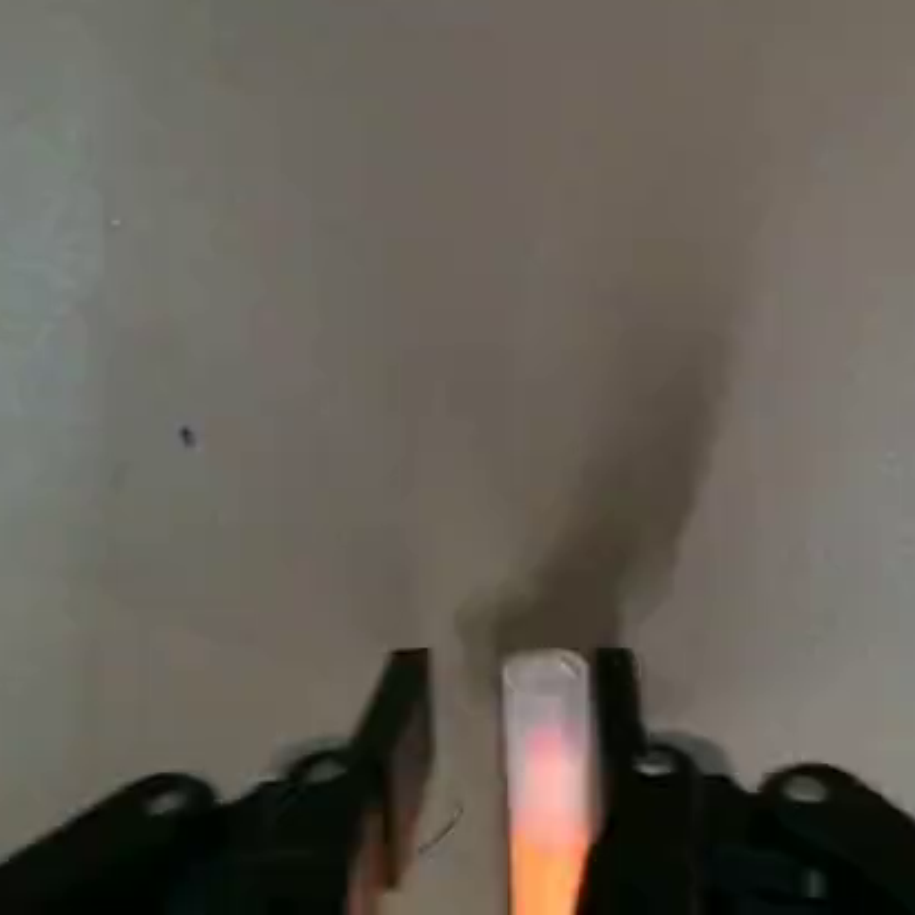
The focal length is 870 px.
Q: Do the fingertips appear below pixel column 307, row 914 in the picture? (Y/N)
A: N.
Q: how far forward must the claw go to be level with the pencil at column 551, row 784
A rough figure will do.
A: I'd say 1 cm.
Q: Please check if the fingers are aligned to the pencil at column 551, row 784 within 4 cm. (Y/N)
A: Y.
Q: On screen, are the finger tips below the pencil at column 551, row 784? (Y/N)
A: N.
